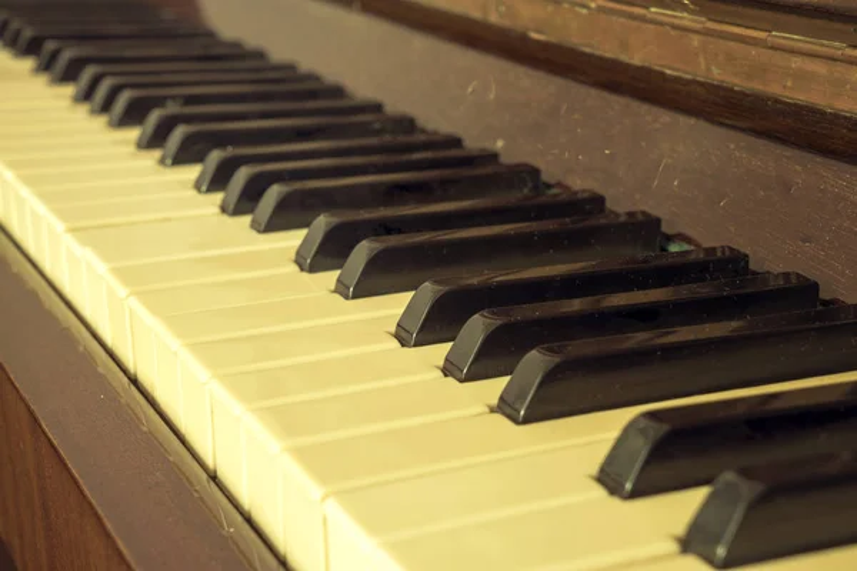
which one closer to camera, the worn white key at (462,496) or the black sharp key at (617,317)? Answer in JSON.
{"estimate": "worn white key"}
